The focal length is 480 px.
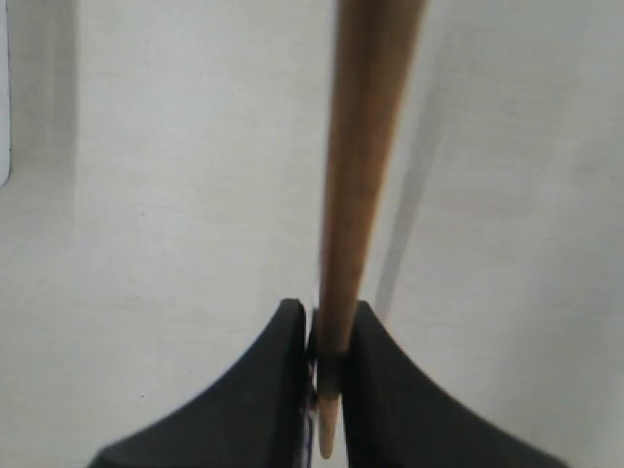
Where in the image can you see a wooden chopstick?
(367,147)

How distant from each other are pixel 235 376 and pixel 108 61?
0.628 ft

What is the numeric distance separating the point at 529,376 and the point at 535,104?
14.8 centimetres

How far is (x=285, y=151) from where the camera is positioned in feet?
0.768

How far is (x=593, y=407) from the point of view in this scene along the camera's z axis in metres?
0.274

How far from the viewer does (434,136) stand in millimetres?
231

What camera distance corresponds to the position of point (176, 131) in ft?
0.760

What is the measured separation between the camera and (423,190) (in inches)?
9.40

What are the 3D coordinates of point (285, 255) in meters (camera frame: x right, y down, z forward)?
(-0.013, 0.021, 0.249)

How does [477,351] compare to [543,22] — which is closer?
[543,22]

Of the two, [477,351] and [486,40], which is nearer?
[486,40]

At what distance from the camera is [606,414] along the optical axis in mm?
275

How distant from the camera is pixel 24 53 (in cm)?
22.2

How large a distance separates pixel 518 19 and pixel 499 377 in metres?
0.186

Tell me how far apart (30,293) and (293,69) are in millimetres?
182

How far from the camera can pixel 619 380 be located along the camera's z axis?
0.882ft

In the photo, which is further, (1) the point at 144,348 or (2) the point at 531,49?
(1) the point at 144,348

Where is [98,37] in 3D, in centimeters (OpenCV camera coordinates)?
(-9.6, -8.0, 22.0)
